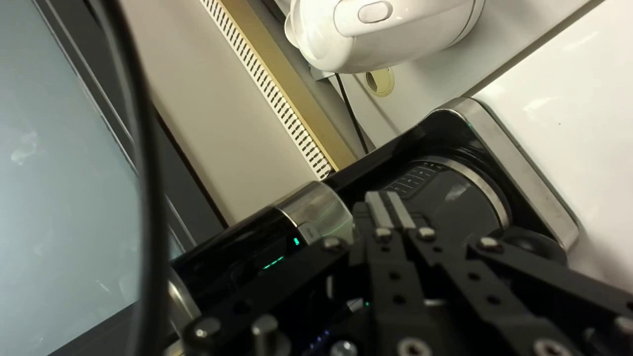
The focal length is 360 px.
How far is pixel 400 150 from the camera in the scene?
42.6 cm

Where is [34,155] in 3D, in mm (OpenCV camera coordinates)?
(-484, -41, 622)

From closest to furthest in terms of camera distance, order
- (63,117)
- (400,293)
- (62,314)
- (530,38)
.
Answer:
(400,293) → (530,38) → (62,314) → (63,117)

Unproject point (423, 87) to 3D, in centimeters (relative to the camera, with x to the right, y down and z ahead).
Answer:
(19.0, -16.5, 65.2)

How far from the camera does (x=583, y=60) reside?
14.27 inches

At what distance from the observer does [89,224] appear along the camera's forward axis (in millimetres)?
631

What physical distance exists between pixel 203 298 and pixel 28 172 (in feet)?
1.884

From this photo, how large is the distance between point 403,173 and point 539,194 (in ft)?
0.502

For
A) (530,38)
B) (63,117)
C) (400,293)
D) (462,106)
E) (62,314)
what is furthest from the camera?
(63,117)

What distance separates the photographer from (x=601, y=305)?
0.094 m

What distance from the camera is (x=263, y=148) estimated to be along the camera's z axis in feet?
2.260

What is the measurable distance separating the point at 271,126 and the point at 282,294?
2.080ft

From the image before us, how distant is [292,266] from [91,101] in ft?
2.358

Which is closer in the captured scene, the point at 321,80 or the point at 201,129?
the point at 201,129

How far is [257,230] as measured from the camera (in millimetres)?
260

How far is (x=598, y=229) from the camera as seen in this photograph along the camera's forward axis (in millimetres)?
433

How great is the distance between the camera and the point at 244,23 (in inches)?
27.38

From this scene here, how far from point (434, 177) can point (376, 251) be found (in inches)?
11.83

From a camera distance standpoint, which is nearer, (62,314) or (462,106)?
(462,106)

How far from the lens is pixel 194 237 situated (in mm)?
584

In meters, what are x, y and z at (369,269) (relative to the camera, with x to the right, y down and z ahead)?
(0.015, 0.027, 0.107)

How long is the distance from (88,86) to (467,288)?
2.294 ft

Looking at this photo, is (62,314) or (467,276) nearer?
(467,276)
